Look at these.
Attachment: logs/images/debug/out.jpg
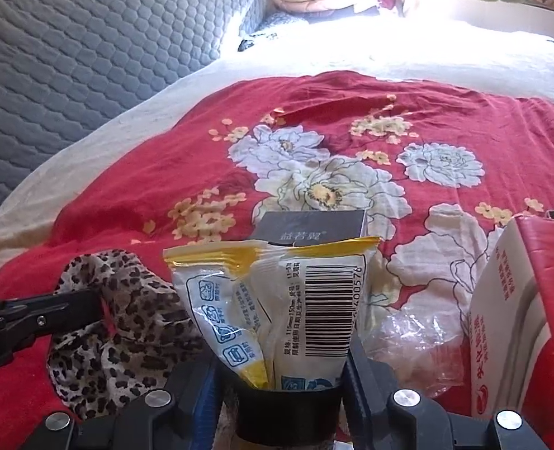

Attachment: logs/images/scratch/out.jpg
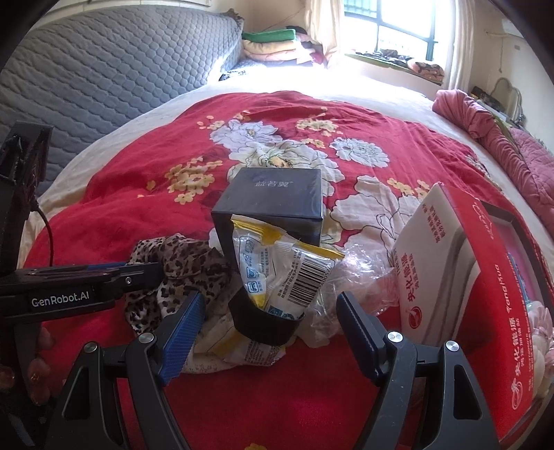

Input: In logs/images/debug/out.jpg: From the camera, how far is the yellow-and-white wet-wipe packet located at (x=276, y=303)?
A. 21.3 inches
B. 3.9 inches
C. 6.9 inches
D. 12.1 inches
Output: B. 3.9 inches
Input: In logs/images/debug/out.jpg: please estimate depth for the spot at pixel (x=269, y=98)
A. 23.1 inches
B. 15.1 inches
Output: A. 23.1 inches
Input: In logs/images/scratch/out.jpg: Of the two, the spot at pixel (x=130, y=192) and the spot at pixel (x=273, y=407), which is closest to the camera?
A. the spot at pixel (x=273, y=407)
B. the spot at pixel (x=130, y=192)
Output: A. the spot at pixel (x=273, y=407)
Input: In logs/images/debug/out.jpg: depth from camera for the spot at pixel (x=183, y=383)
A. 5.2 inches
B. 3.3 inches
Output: B. 3.3 inches
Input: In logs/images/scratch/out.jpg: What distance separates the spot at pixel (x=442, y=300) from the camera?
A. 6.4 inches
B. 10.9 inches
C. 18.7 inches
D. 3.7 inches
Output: D. 3.7 inches
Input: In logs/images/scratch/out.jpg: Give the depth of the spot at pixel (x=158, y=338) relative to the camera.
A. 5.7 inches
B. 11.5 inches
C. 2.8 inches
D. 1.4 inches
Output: C. 2.8 inches
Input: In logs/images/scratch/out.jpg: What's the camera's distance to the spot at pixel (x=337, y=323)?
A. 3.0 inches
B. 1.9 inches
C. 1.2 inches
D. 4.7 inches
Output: D. 4.7 inches
